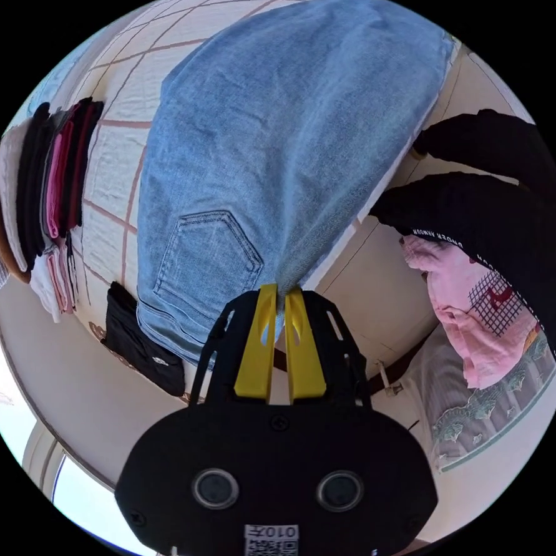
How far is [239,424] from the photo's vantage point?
43 millimetres

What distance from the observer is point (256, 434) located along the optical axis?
40 mm

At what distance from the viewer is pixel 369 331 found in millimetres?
1138

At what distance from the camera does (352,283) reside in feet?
3.353

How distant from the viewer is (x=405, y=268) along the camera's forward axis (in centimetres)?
92.9

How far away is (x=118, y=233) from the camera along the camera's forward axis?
30.8cm

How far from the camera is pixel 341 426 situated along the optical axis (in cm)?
4.2

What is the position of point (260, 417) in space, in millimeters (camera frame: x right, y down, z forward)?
(-5, 45, 45)

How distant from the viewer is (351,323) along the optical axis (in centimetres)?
112.3

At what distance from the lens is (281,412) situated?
0.154 feet

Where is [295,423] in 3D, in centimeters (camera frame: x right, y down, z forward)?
(0.6, 4.6, 4.4)

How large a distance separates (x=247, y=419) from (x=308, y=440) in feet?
0.068

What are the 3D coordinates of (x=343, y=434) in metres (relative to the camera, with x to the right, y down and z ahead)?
(0.022, 0.049, 0.040)
